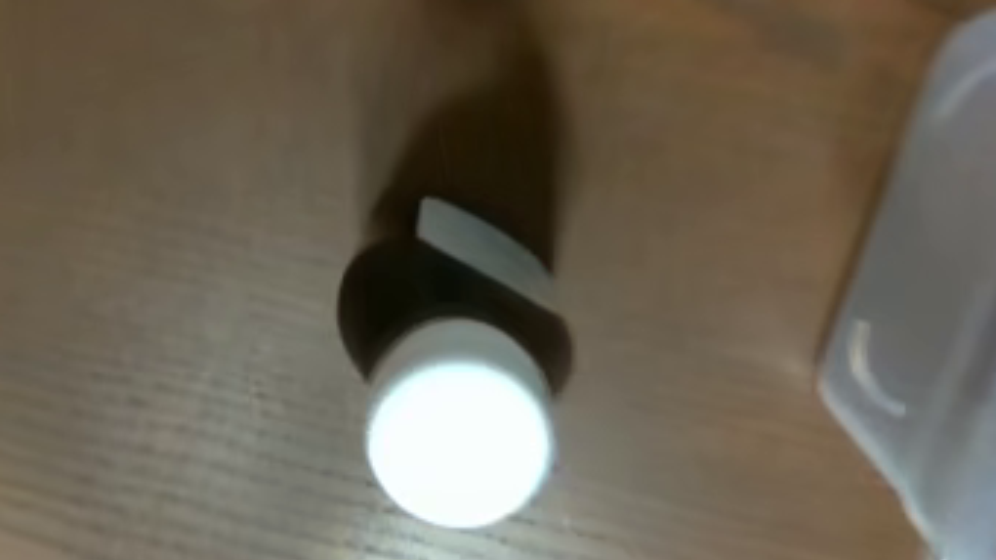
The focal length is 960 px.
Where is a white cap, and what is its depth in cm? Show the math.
Pixel: (458, 429)
Edge pixels: (459, 321), (459, 526)
Size in the image = 526 - 321 = 205 px
Physical size ≈ 3.3 cm
Distance from the camera = focal length × physical size / size in the image = 960 × 3.3 / 205 = 15.5 cm
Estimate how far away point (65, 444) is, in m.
0.270
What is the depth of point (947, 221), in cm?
25.0
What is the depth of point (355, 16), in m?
0.236
